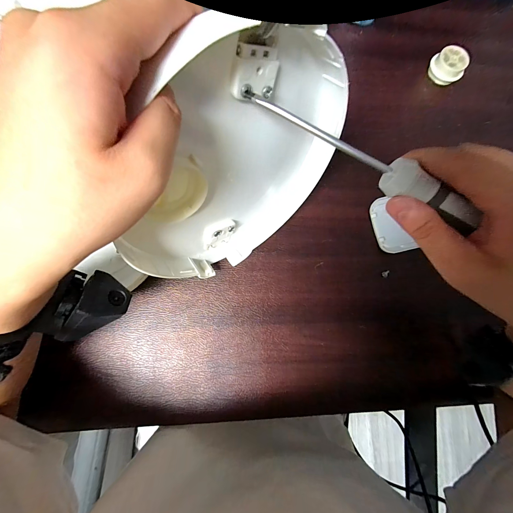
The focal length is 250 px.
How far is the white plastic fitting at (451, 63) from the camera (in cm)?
35.6
